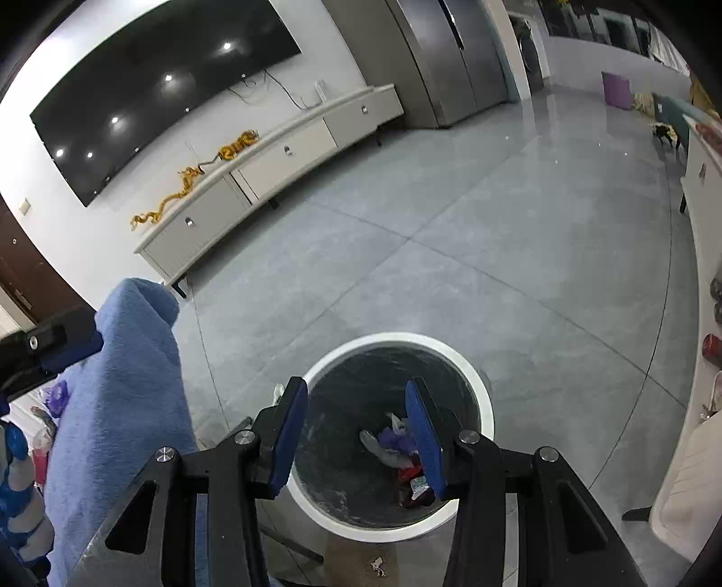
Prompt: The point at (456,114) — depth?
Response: 135.5 centimetres

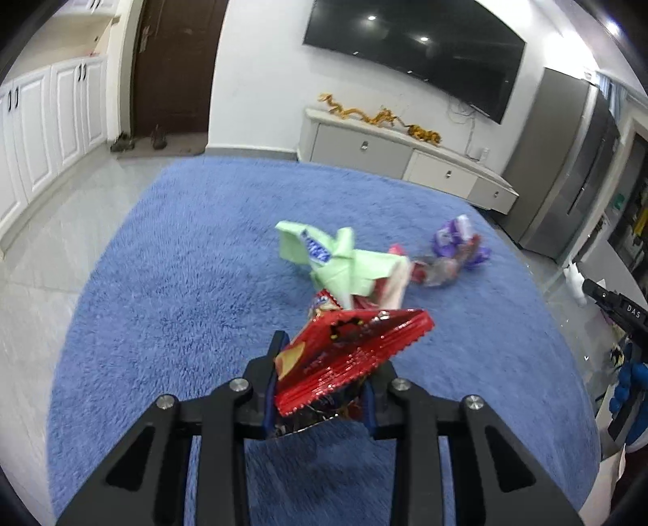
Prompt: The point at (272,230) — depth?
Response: 24.2 centimetres

